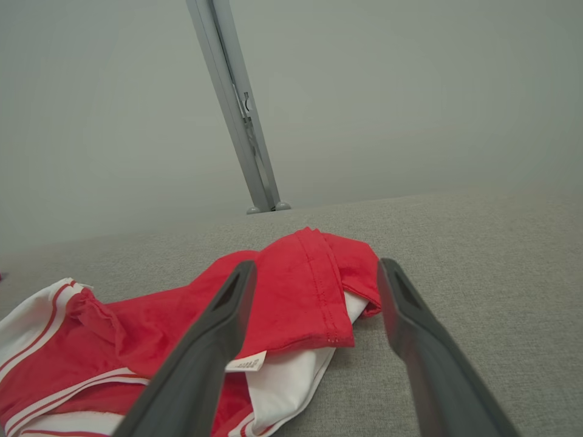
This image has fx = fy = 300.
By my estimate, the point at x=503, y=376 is 18 cm from the camera.
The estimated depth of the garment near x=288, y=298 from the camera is 22 cm.
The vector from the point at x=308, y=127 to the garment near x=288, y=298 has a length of 52 cm.
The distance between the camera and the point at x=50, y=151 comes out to 79 cm.
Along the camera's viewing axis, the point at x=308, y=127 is 67 cm out.
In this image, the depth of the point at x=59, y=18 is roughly 63 cm.
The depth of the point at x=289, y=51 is 60 cm.
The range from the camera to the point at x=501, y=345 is 20 cm.
